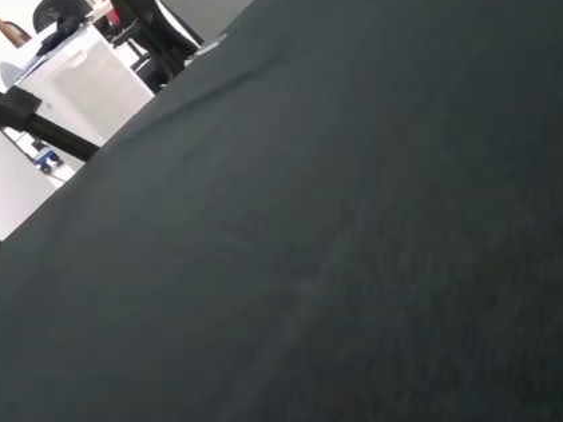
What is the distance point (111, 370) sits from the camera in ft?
1.04

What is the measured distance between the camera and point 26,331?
43.8 centimetres

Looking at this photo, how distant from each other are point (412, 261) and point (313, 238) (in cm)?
6.4

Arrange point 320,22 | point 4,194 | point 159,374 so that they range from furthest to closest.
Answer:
1. point 4,194
2. point 320,22
3. point 159,374

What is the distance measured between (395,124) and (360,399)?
15.2 centimetres

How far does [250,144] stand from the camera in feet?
1.45

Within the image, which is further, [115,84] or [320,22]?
[115,84]

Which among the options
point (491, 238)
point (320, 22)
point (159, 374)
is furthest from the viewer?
point (320, 22)

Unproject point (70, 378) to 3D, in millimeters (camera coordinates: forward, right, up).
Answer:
(340, -84, -67)

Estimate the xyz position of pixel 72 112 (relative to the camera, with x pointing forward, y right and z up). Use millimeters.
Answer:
(2725, -679, 324)

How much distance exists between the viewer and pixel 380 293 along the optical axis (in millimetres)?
230

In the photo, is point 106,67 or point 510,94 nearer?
point 510,94

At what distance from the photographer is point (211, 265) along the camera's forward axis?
1.101ft

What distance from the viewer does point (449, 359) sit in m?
0.19

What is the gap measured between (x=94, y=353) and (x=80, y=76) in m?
2.52

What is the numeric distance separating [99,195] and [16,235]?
4.63 inches

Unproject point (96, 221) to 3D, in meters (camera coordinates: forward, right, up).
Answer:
(0.535, -0.118, -0.006)

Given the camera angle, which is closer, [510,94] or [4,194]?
[510,94]

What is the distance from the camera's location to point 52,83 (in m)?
2.69

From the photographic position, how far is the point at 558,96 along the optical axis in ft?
0.83

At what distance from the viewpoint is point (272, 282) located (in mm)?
284

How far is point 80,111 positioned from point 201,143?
2.32 m

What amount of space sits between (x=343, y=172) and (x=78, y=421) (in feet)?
0.43
